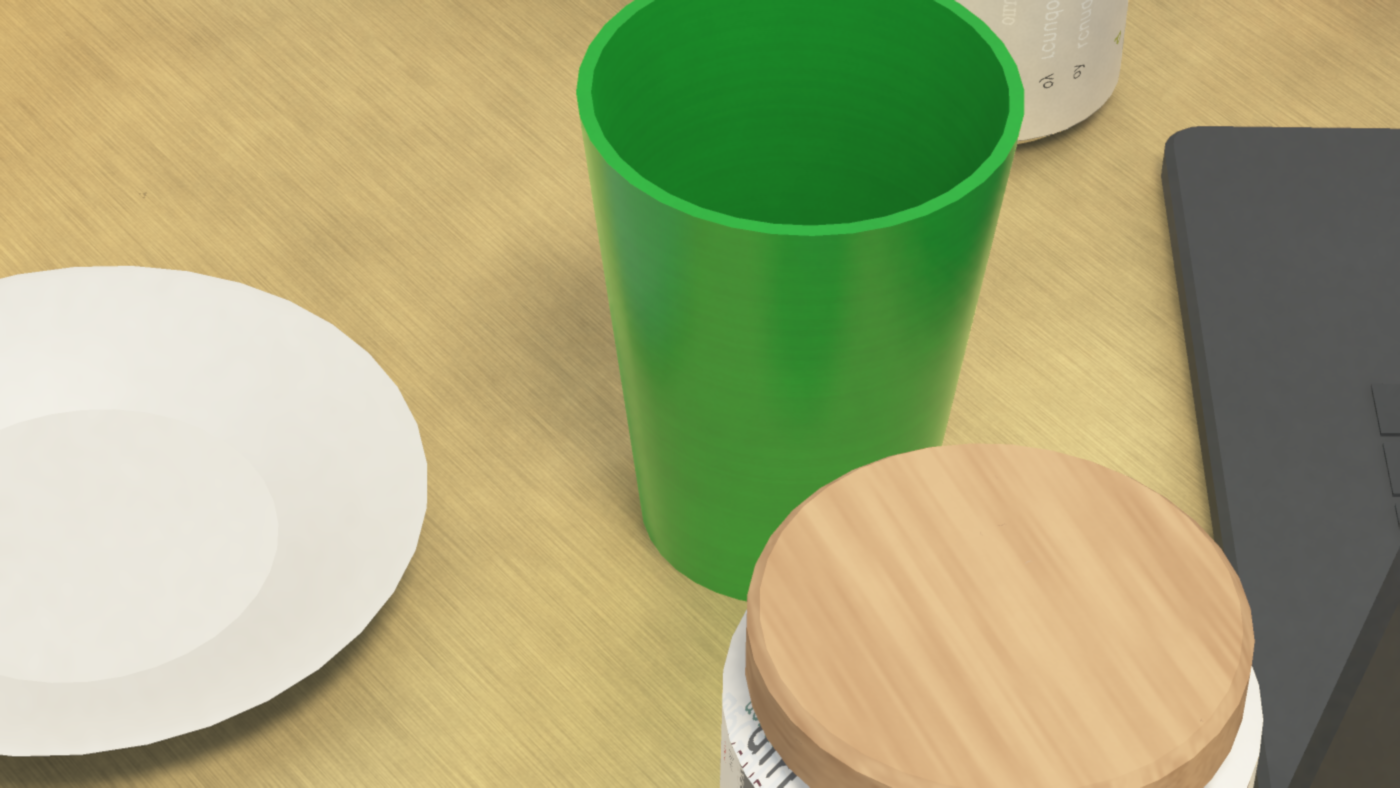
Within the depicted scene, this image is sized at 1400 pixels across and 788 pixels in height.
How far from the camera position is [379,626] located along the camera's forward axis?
0.764 meters

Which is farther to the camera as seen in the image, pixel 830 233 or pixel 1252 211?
pixel 1252 211

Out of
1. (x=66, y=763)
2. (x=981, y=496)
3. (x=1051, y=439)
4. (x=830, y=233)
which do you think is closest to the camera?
(x=981, y=496)

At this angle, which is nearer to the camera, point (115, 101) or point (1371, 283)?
point (1371, 283)

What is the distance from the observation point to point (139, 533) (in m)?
0.777

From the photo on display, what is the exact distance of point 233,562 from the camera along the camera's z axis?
77.1 centimetres

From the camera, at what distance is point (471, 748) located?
29.09 inches

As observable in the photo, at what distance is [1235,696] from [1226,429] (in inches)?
9.38

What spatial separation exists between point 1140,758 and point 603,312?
310mm

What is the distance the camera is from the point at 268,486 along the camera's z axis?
0.788 metres

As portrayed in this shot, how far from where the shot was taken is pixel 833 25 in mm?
753

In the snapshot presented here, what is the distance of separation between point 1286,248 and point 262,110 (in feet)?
0.827

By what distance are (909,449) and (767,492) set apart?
0.031m

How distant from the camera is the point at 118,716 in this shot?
2.379 ft

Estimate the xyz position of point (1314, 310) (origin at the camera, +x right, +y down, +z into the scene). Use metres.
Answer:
(0.140, -0.019, 0.825)

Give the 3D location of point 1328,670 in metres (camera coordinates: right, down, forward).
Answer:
(0.129, 0.057, 0.742)

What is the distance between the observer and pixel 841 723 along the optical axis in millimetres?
555

